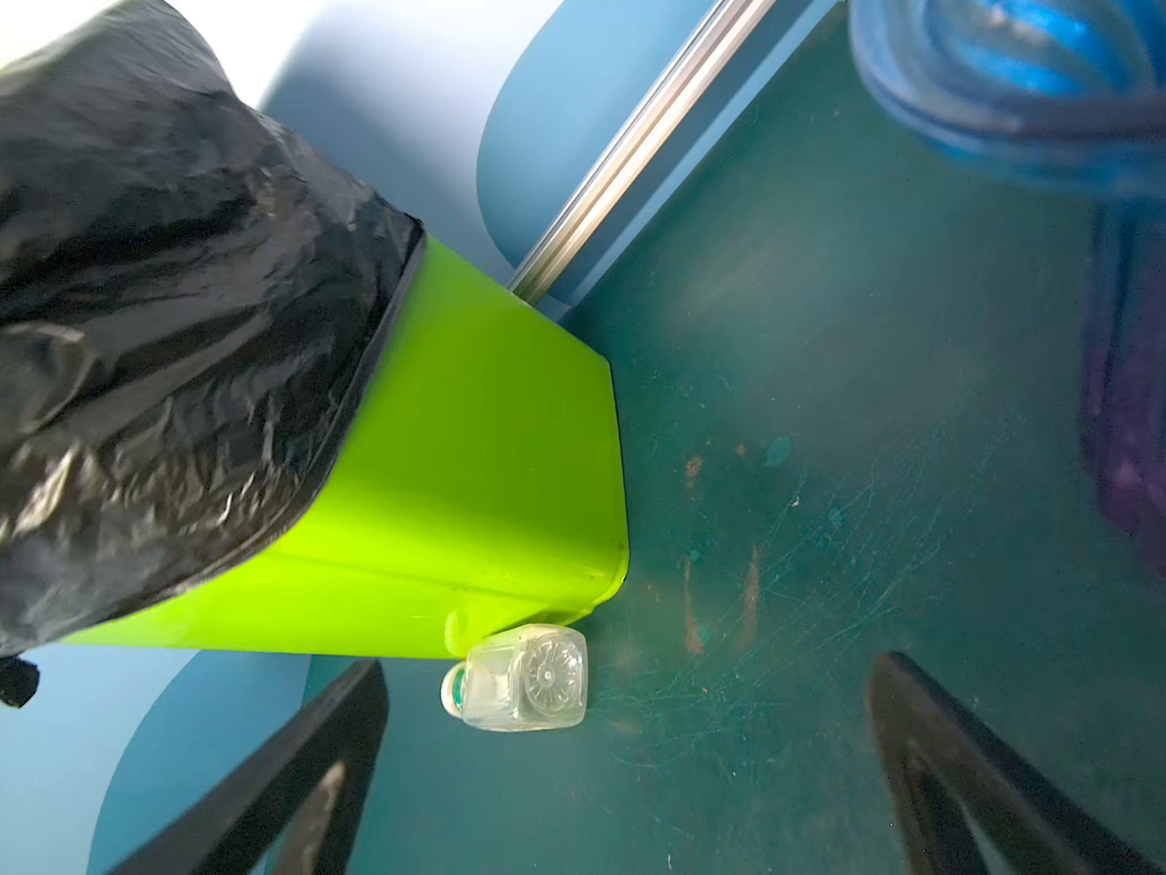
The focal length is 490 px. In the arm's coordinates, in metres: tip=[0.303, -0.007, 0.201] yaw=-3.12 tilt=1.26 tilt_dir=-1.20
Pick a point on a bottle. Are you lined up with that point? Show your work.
Bottle: at (517, 687)
Going straight down, the gripper lands at: (948, 738)
Error right in the picture ≈ -0.227 m
Error up in the picture ≈ 0.037 m
Picture right, in the arm's axes = (cos(yaw), sin(yaw)) = (cos(-3.12), sin(-3.12)) = (-1.000, -0.022)
Picture up, in the arm's axes = (-sin(yaw), cos(yaw)) = (0.022, -1.000)
Move = error right * picture right + error up * picture up = -0.227 * (-1.000, -0.022) + 0.037 * (0.022, -1.000) = (0.228, -0.032) m
Target = tip + move = (0.303, -0.007) + (0.228, -0.032) = (0.531, -0.039) m
Length of the move = sqrt(0.228^2 + (-0.032)^2) = 0.230 m
Lined up (within 0.02 m)? 0.230 >= 0.02, so no
